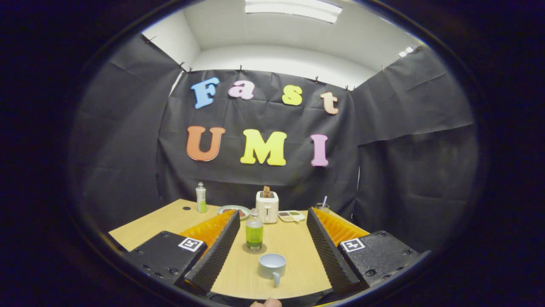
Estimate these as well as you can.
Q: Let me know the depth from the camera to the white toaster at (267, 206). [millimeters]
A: 669 mm.
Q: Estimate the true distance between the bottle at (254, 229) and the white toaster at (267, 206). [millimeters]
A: 273 mm.
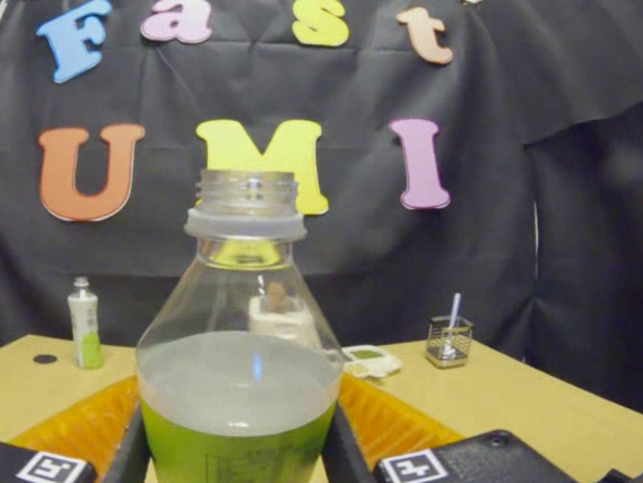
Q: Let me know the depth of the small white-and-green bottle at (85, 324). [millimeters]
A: 572 mm.
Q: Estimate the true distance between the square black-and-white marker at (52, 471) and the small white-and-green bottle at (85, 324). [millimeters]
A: 656 mm.
